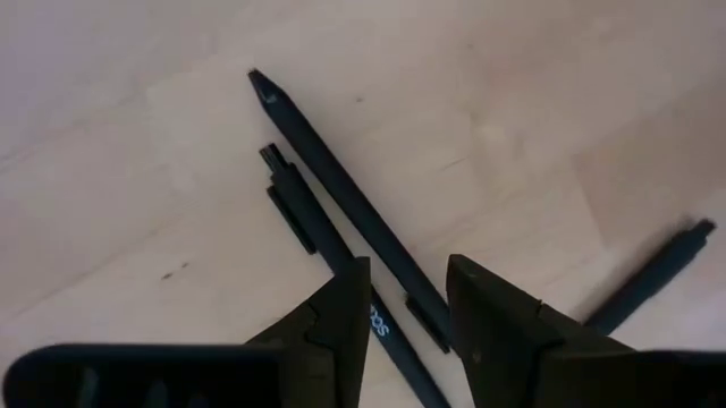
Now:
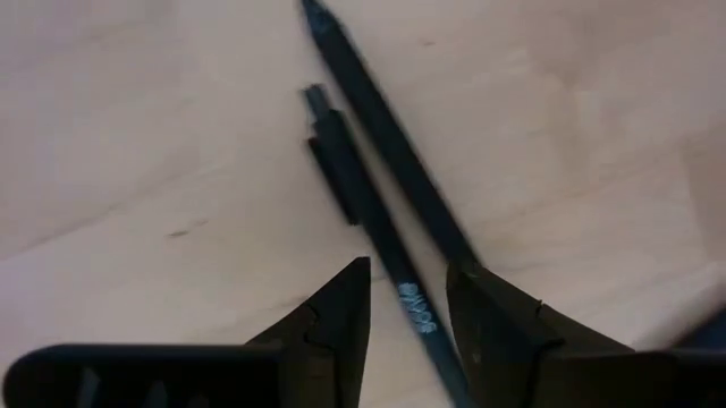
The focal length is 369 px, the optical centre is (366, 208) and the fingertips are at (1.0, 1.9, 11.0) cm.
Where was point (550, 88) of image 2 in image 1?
[463, 126]
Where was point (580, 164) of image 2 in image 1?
[492, 184]
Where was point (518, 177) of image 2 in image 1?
[444, 200]
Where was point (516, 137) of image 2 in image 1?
[439, 168]
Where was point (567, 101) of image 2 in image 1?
[477, 134]
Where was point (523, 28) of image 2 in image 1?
[437, 80]
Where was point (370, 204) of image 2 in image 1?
[327, 234]
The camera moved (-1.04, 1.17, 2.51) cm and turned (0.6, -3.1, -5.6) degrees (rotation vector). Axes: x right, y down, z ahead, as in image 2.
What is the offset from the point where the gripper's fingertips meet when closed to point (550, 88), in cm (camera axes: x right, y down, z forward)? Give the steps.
In image 1: (463, 126)
Lens distortion: small
Without the rotation = (463, 126) rotated by (-0.6, 3.1, 5.6) degrees = (492, 140)
Shift in x = 492 − 550 = -58 px
Pixels from centre = 492 − 366 = 126 px
Depth = (focal length × move right − pixels from centre × move ahead) / shift = (369 × (-1.04) − 126 × 2.51) / (-58) = (-383.76 − 316.26) / (-58) = -700.02 / (-58) = 12.1 cm
Right of the camera = (x − centre x) × depth / focal length = (550 − 366) × 12.1 / 369 = 6.0 cm
Down from the camera = (y − centre y) × depth / focal length = (88 − 208) × 12.1 / 369 = -3.9 cm
Offset = (right, down, depth) − fingertips = (6.0, -3.9, 12.1) − (1.0, 1.9, 11.0) = (5.0, -5.8, 1.1) cm
Between the fingers? no
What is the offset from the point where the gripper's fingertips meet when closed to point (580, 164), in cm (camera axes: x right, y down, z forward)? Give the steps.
In image 1: (492, 184)
Lens distortion: small
Without the rotation = (492, 184) rotated by (-0.6, 3.1, 5.6) degrees = (516, 201)
Shift in x = 516 − 580 = -64 px
Pixels from centre = 516 − 366 = 150 px
Depth = (focal length × move right − pixels from centre × move ahead) / shift = (369 × (-1.04) − 150 × 2.51) / (-64) = (-383.76 − 376.5) / (-64) = -760.26 / (-64) = 11.9 cm
Right of the camera = (x − centre x) × depth / focal length = (580 − 366) × 11.9 / 369 = 6.9 cm
Down from the camera = (y − centre y) × depth / focal length = (164 − 208) × 11.9 / 369 = -1.4 cm
Offset = (right, down, depth) − fingertips = (6.9, -1.4, 11.9) − (1.0, 1.9, 11.0) = (5.9, -3.3, 0.9) cm
Between the fingers? no
